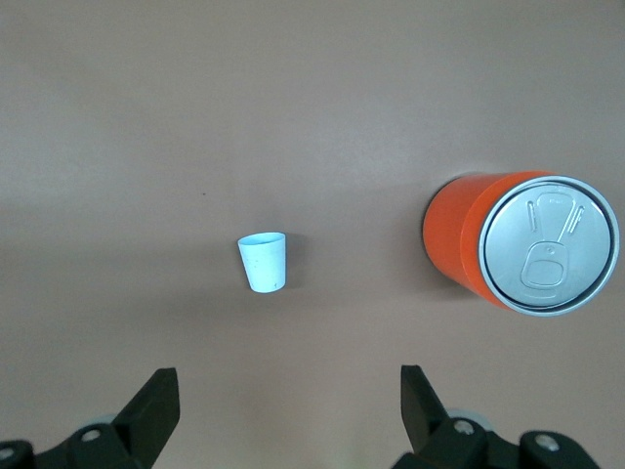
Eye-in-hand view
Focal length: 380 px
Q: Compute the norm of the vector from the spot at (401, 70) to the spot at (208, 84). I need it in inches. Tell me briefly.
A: That's roughly 12.3 in.
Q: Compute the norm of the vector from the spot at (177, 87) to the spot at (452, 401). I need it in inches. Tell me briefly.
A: That's roughly 28.3 in.
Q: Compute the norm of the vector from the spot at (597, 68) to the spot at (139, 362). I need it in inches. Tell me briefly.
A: That's roughly 36.1 in.
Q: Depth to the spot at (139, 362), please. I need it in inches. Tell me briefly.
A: Looks like 26.4 in.
